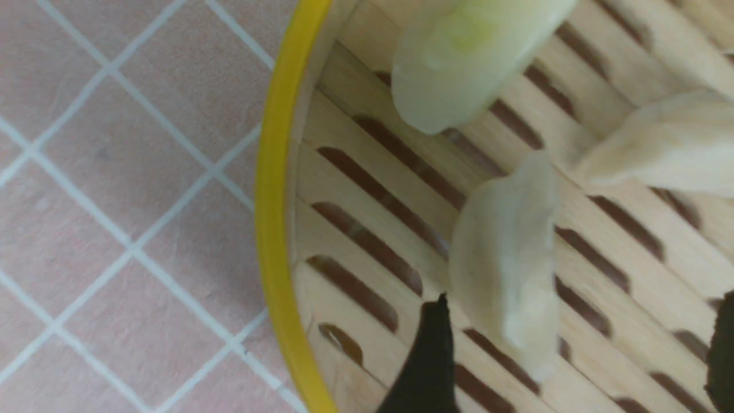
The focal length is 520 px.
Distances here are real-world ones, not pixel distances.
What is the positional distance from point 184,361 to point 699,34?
0.641ft

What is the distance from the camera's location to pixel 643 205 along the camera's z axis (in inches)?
6.59

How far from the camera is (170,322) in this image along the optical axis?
0.574ft

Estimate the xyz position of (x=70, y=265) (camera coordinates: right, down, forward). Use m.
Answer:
(-0.099, 0.017, 0.173)

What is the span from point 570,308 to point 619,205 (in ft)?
0.121

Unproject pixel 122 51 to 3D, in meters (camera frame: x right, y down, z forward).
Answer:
(-0.082, -0.054, 0.173)

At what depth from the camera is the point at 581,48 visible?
0.162m

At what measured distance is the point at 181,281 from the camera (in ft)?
0.573

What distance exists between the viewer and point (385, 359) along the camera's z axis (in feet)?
0.548

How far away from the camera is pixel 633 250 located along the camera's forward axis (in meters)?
0.169

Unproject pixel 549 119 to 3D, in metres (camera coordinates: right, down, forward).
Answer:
(0.057, -0.030, 0.165)

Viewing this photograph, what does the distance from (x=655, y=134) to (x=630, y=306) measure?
5.5 cm

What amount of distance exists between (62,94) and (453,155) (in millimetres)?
131

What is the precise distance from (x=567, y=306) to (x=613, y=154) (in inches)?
1.96

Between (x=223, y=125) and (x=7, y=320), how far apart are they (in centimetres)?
9.7

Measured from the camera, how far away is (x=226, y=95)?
175mm

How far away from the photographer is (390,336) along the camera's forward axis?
167mm

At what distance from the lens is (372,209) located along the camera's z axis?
16.6 centimetres
